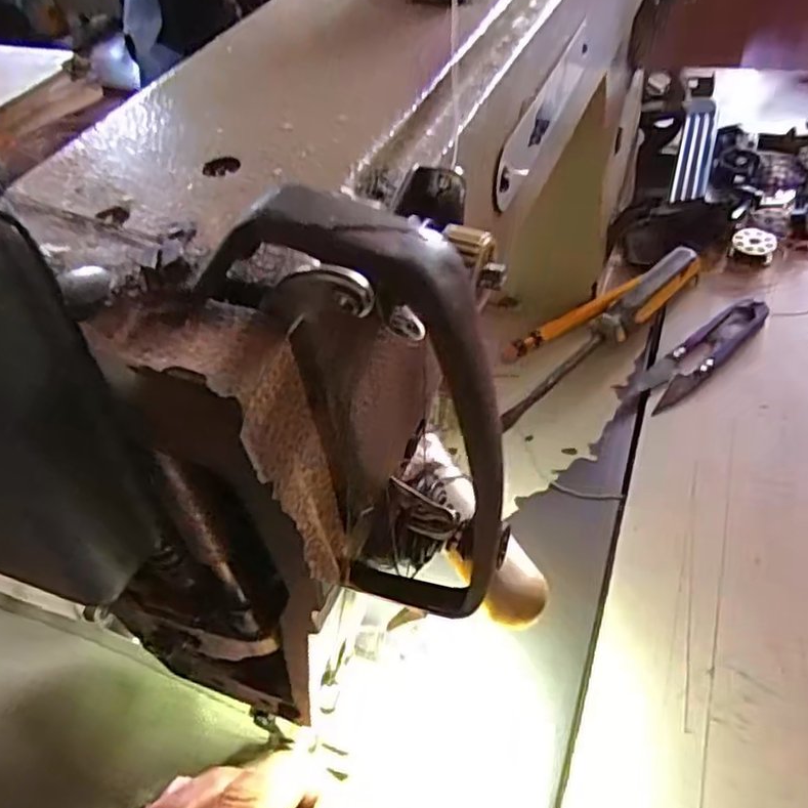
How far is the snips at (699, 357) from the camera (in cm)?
37.8
